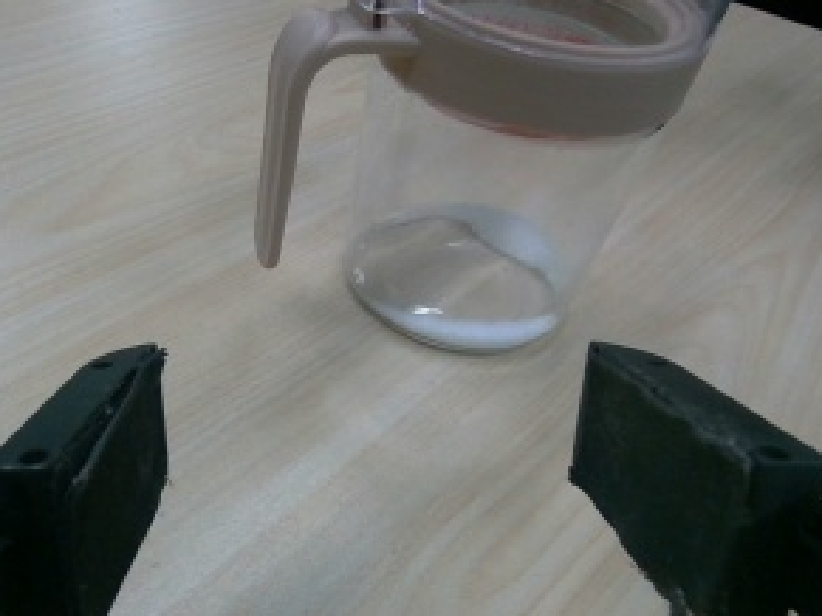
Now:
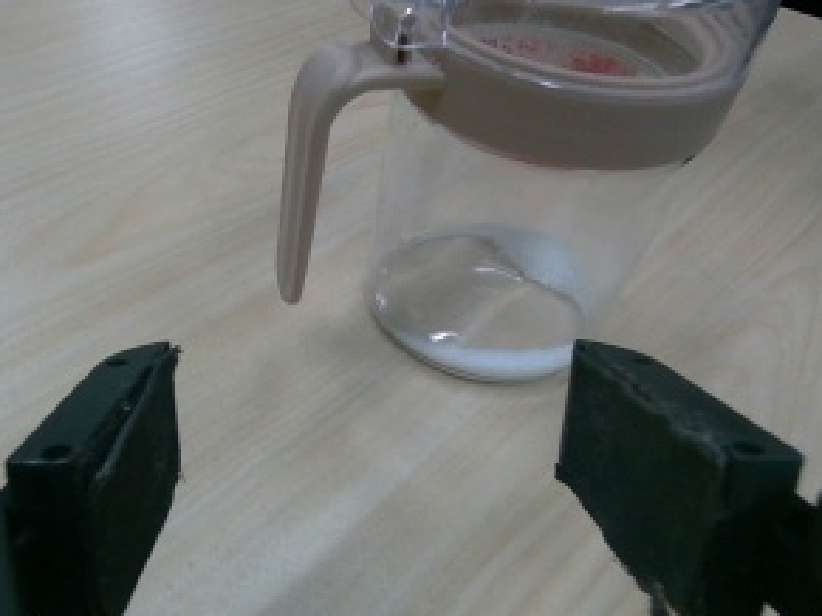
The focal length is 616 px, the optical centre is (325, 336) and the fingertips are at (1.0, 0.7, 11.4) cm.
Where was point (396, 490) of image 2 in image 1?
[366, 449]
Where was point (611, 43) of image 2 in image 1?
[579, 23]
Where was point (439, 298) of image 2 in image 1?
[415, 272]
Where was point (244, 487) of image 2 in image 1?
[217, 443]
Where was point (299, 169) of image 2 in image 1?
[277, 130]
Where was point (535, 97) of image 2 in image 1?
[505, 63]
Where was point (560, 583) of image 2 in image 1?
[521, 539]
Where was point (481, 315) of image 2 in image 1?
[456, 288]
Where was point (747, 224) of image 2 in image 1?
[716, 214]
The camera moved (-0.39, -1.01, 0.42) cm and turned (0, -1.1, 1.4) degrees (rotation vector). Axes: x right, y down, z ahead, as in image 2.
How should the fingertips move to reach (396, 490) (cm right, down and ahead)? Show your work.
In image 1: (366, 449)
Lens distortion: small
Without the rotation = (366, 449) rotated by (0, 1.1, -1.4) degrees = (381, 448)
Disparity in y = 448 − 490 = -42 px
Pixels from centre = 448 − 336 = 112 px
Depth = (focal length × move down − pixels from centre × move ahead) / disparity = (616 × (-1.01) − 112 × 0.42) / (-42) = (-622.16 − 47.04) / (-42) = -669.2 / (-42) = 15.9 cm
Right of the camera = (x − centre x) × depth / focal length = (396 − 325) × 15.9 / 616 = 1.8 cm
Down from the camera = (y − centre y) × depth / focal length = (490 − 336) × 15.9 / 616 = 4.0 cm
Offset = (right, down, depth) − fingertips = (1.8, 4.0, 15.9) − (1.0, 0.7, 11.4) = (0.8, 3.3, 4.5) cm
Would the fingertips close on that exact spot? no
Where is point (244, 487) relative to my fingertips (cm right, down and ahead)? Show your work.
In image 1: (217, 443)
Lens distortion: small
Without the rotation = (217, 443) rotated by (0, 1.1, -1.4) degrees = (232, 445)
Disparity in y = 445 − 487 = -42 px
Pixels from centre = 445 − 336 = 109 px
Depth = (focal length × move down − pixels from centre × move ahead) / disparity = (616 × (-1.01) − 109 × 0.42) / (-42) = (-622.16 − 45.78) / (-42) = -667.94 / (-42) = 15.9 cm
Right of the camera = (x − centre x) × depth / focal length = (244 − 325) × 15.9 / 616 = -2.1 cm
Down from the camera = (y − centre y) × depth / focal length = (487 − 336) × 15.9 / 616 = 3.9 cm
Offset = (right, down, depth) − fingertips = (-2.1, 3.9, 15.9) − (1.0, 0.7, 11.4) = (-3.1, 3.2, 4.5) cm
Would the fingertips close on that exact spot? no
